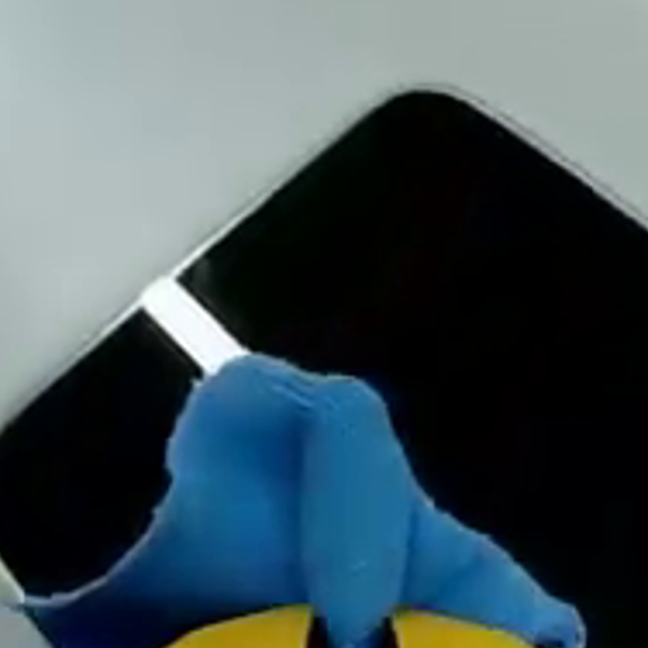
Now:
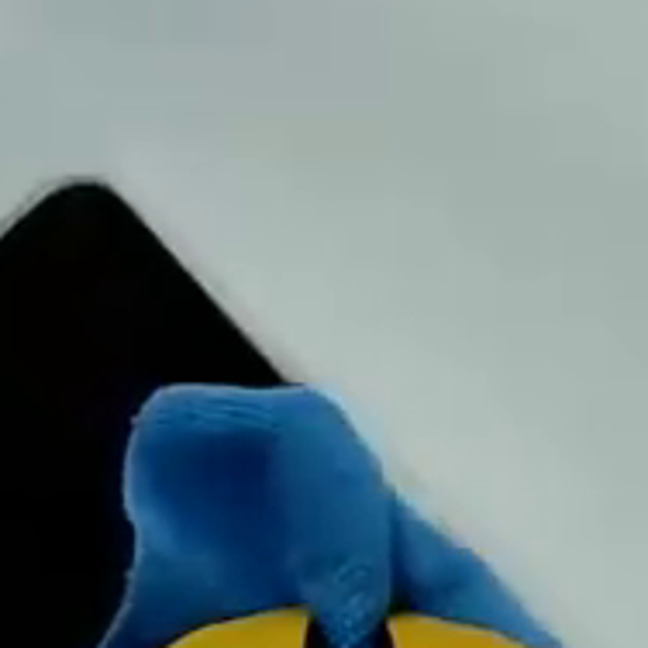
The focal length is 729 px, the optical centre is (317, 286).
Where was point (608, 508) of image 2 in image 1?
out of view
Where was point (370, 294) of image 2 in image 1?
out of view
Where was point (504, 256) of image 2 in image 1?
out of view
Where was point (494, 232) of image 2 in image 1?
out of view
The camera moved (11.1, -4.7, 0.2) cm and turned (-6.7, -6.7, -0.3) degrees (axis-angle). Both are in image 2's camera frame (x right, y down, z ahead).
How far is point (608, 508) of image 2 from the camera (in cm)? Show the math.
Same point in image 1: out of view, so can't triangulate
Depth by eye ~ 13.2 cm
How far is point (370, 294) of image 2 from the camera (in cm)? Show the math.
Same point in image 1: out of view, so can't triangulate
Depth by eye ~ 15.6 cm
